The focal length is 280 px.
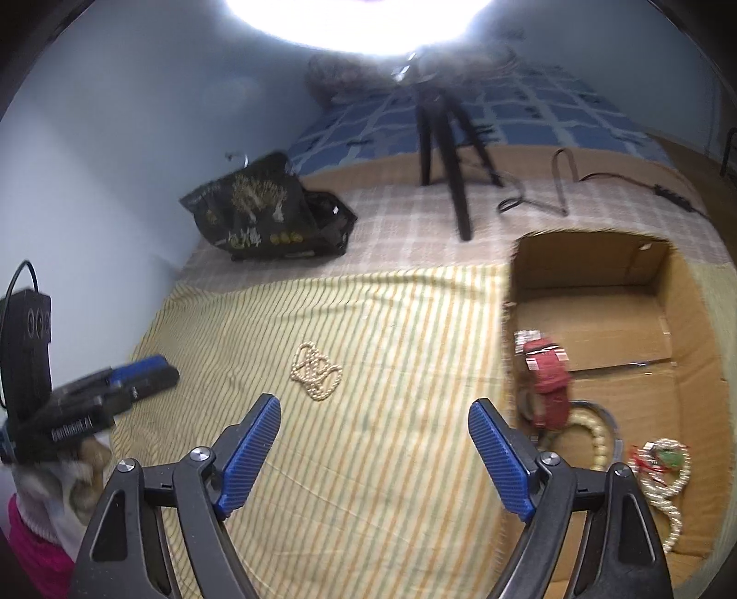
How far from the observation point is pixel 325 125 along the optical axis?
0.760 meters

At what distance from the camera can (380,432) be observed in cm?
21.1

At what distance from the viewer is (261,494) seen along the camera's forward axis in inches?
8.37

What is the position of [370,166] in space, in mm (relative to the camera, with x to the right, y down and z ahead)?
(-1, -264, 437)

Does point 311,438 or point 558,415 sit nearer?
point 558,415

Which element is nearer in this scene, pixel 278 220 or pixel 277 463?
pixel 277 463

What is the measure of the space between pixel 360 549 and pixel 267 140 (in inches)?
36.29

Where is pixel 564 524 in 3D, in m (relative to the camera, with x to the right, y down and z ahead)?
(0.046, 0.049, 0.042)

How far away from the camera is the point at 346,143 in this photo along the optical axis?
1.872 ft

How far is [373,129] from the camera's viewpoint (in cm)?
56.4

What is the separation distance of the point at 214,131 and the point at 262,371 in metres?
0.631

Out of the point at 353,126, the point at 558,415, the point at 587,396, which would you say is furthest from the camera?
the point at 353,126

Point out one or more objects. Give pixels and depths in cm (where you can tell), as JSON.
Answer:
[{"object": "checked blanket", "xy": [400, 221], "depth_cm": 33.3}, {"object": "large cream bead bracelet", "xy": [594, 431]}, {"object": "white pearl strand", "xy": [663, 497]}, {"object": "open brown cardboard box", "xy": [663, 317]}, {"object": "red strap-like band", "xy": [547, 377]}, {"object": "black printed gift bag", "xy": [262, 207], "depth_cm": 30.3}]

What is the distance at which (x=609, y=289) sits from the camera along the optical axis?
18.6 cm

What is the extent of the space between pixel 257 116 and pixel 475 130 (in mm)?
692

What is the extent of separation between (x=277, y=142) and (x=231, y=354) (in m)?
0.718

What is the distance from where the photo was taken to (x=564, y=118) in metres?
0.390

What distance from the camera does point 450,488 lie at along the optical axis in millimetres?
169
